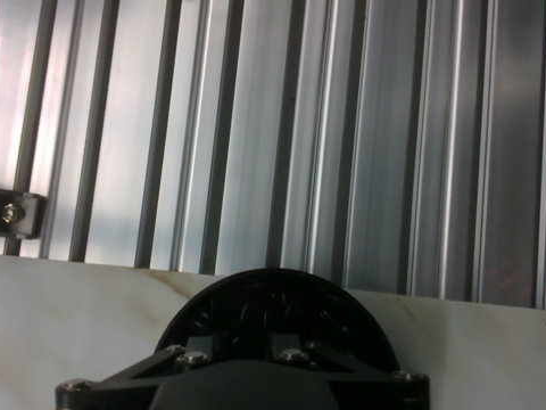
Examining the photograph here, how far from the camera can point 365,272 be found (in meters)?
0.32

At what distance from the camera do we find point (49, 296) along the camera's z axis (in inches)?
12.08

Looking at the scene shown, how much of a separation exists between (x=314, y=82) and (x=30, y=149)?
184 millimetres

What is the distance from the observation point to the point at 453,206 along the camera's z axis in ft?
1.05

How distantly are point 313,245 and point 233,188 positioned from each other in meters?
0.06

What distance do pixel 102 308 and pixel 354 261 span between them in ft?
0.51

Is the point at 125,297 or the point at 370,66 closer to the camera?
the point at 125,297

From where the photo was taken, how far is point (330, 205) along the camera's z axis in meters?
0.32

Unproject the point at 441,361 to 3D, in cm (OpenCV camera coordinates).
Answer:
(9.9, 9.2, 30.9)

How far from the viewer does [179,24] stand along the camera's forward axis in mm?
328

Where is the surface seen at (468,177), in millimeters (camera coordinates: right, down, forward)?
(120, -17, 324)

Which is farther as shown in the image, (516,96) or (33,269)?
(516,96)

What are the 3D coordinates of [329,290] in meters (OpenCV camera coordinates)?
(0.029, 0.045, 0.270)

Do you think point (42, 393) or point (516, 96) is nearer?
point (42, 393)

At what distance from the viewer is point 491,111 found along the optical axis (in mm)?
329

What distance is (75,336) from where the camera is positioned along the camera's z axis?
12.01 inches

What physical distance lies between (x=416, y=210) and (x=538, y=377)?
11.9 cm

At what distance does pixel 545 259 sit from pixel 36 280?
308 millimetres

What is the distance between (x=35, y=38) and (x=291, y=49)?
16.4cm

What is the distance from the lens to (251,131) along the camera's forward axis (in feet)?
1.06

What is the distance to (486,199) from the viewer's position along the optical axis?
323 millimetres
